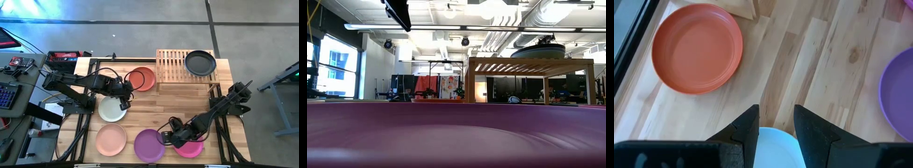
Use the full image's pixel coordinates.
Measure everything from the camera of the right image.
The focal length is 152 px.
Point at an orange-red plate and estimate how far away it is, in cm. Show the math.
Pixel: (697, 48)
Edge pixels: (652, 49), (742, 49)
Size in the image = 742 - 652 = 90 px
Actual size ≈ 19.8 cm
Distance from the camera = focal length · actual size / size in the image = 152 · 19.8 / 90 = 33.4 cm
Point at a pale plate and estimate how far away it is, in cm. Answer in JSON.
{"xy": [774, 149], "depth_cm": 30.3}
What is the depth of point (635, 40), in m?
0.354
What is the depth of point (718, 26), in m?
0.339
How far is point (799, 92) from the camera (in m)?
0.317
